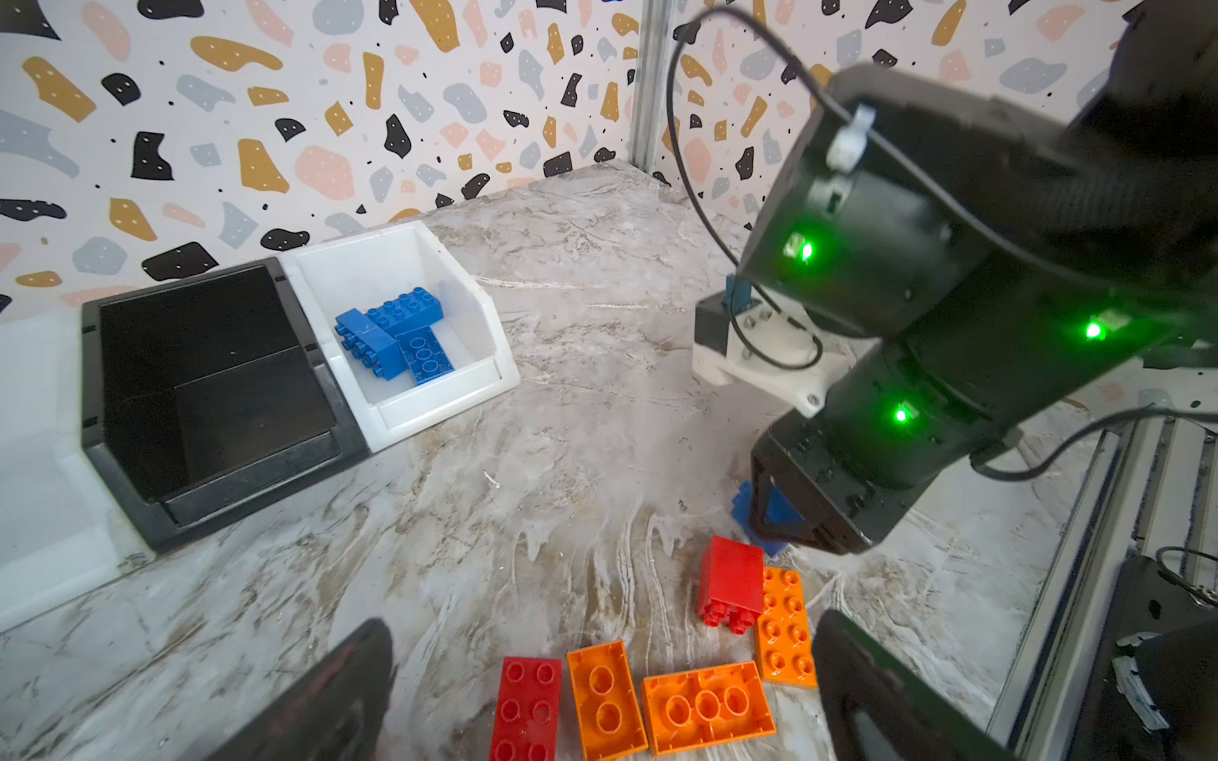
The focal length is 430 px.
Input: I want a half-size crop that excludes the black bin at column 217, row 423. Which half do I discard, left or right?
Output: Left.
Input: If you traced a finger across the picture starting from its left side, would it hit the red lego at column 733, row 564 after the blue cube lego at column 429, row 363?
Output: Yes.
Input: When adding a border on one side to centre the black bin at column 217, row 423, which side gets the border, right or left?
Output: Left.
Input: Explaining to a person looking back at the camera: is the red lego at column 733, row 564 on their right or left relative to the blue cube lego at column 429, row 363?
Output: Left.
